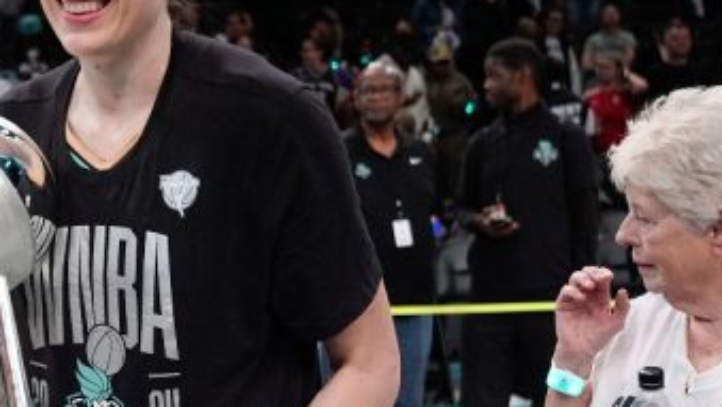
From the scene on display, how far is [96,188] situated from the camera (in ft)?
6.39

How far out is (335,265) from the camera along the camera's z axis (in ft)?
6.37

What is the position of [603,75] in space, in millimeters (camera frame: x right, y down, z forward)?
(1600, -848, 10794)

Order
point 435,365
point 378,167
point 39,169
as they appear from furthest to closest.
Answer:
1. point 435,365
2. point 378,167
3. point 39,169

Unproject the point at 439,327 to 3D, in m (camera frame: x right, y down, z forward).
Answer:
(0.40, 0.64, 8.29)

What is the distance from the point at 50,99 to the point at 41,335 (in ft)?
1.04

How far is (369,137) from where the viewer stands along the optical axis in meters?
6.22

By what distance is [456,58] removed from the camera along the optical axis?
1352 centimetres

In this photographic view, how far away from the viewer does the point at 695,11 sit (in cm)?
1756

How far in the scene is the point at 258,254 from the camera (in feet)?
6.37

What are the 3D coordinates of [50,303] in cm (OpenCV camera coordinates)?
(-39, 13, 196)

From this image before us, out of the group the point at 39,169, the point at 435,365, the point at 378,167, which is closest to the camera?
the point at 39,169

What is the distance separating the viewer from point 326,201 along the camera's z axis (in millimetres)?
1946

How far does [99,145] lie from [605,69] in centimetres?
901

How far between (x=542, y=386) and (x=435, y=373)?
6.69 feet

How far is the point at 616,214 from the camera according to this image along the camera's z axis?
933cm

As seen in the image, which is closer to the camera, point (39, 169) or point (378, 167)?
point (39, 169)

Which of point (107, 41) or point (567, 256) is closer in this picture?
point (107, 41)

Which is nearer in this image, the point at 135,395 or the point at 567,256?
the point at 135,395

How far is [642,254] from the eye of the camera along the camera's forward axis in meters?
2.54

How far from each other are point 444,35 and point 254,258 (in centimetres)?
1250

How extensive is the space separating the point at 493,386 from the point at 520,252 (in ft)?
1.75
